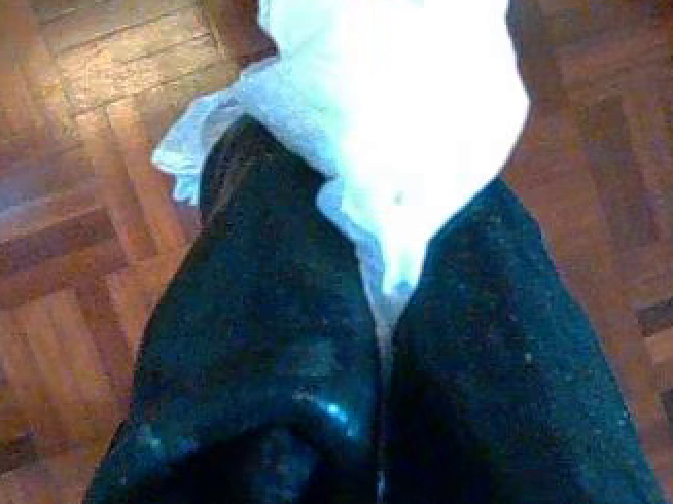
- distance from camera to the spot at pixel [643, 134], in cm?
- The camera is 65.5 cm from the spot at pixel [643, 134].
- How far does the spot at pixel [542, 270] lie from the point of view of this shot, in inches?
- Approximately 2.5 in.
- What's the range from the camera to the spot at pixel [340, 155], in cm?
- Around 6.2 cm.
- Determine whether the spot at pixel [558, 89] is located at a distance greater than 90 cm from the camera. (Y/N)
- N
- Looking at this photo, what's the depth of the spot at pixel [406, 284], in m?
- That's 0.061 m.
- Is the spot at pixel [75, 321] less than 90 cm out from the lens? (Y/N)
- Y
